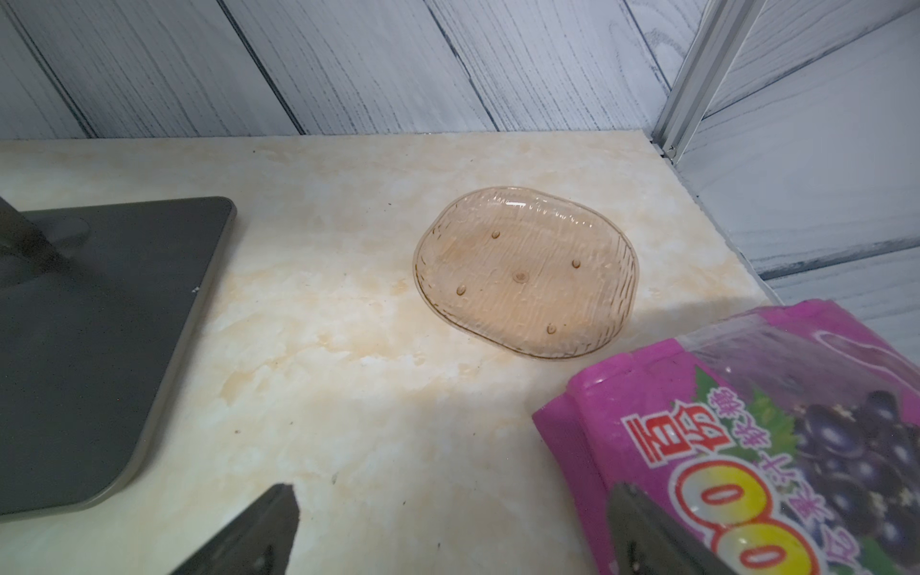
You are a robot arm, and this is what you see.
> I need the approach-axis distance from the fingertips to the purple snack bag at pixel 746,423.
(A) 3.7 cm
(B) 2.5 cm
(B)
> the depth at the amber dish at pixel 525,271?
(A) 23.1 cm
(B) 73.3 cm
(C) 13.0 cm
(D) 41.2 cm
(A)
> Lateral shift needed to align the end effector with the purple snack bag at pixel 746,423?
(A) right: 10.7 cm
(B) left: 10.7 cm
(A)
